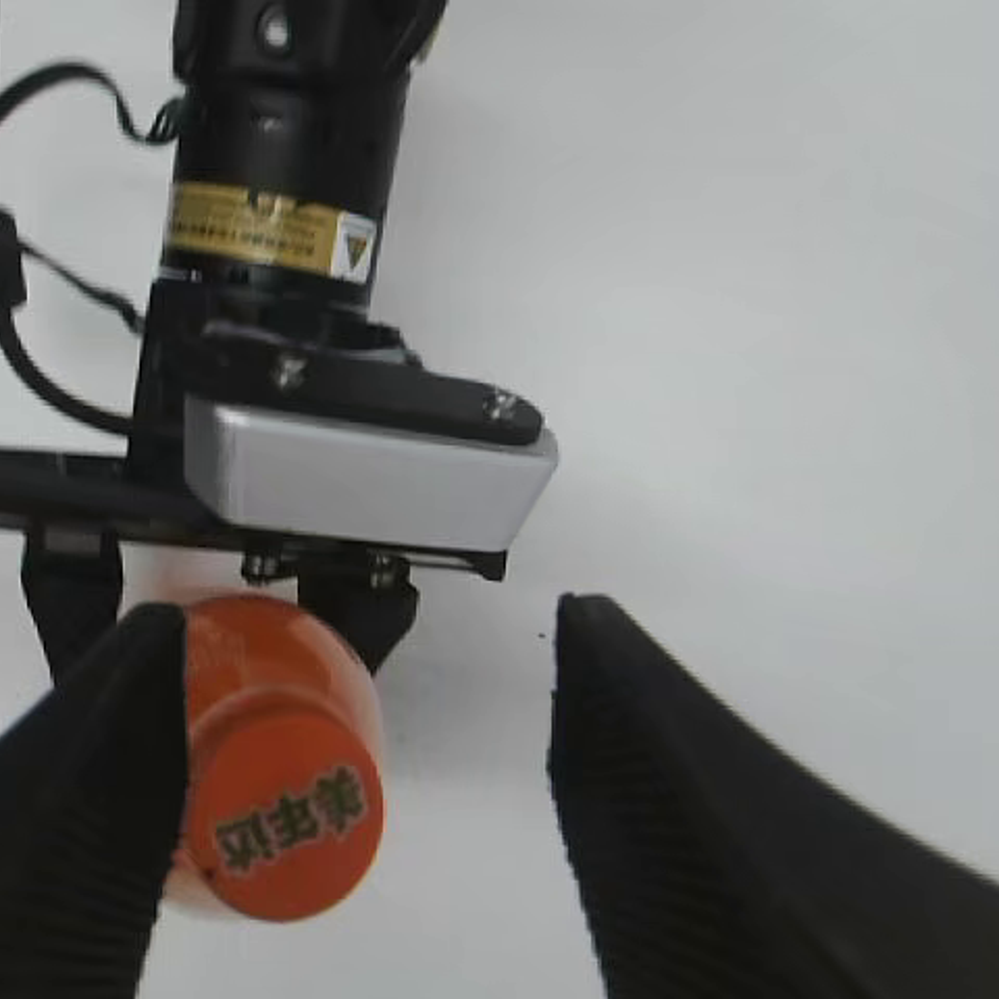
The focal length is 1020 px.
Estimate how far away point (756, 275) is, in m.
0.45
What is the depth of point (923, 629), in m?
0.46
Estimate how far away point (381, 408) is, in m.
0.18
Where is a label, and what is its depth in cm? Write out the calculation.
Position in the image: (219, 219)
Opposite edges: (171, 210), (375, 250)
Size in pixels = sqrt((375 - 171)^2 + (250 - 210)^2) = 208 px
Physical size: about 5.0 cm
Depth = focal length * physical size / size in pixels = 1020 * 5.0 / 208 = 24.5 cm
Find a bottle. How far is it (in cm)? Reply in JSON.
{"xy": [284, 816], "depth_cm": 14.2}
